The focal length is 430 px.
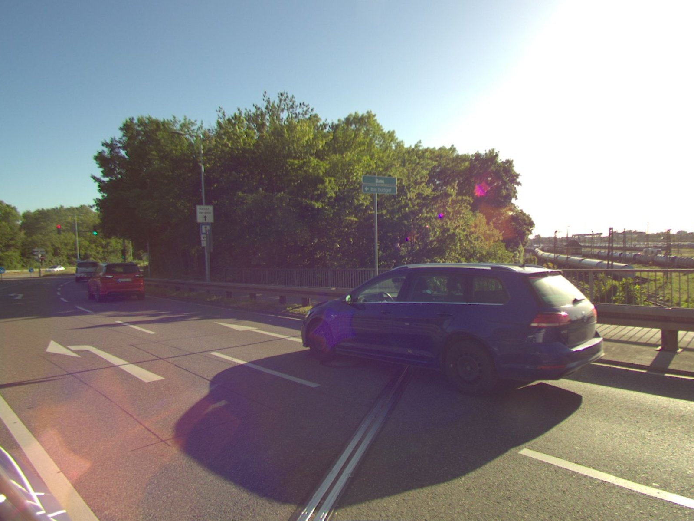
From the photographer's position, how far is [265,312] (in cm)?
1345

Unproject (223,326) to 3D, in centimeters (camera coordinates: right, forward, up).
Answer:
(-300, 1070, -155)

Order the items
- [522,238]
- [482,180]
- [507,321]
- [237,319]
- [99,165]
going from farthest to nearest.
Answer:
[482,180], [522,238], [99,165], [237,319], [507,321]

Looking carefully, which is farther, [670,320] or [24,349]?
[24,349]

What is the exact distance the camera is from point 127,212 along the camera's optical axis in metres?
32.5

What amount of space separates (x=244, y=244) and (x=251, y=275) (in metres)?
3.96

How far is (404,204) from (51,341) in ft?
54.6

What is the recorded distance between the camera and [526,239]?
4927 cm

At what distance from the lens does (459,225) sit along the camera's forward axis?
21288mm

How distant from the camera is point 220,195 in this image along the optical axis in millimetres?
26211

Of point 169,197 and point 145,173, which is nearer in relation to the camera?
point 169,197

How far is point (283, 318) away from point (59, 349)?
5301 mm

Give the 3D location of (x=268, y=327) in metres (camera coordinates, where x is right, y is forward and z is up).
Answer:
(-1.89, 10.56, -1.57)

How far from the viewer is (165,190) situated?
26972 millimetres

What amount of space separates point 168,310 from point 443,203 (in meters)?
12.1

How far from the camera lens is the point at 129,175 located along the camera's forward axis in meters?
33.7

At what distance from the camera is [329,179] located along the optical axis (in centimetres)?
2217

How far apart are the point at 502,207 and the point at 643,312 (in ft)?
158

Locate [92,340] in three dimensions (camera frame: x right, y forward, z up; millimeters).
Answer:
(-5248, 9172, -1597)

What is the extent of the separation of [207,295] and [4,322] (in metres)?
9.24

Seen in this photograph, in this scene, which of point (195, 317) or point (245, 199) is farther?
point (245, 199)

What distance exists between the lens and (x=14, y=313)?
1532 cm

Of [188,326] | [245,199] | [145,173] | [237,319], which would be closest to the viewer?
[188,326]
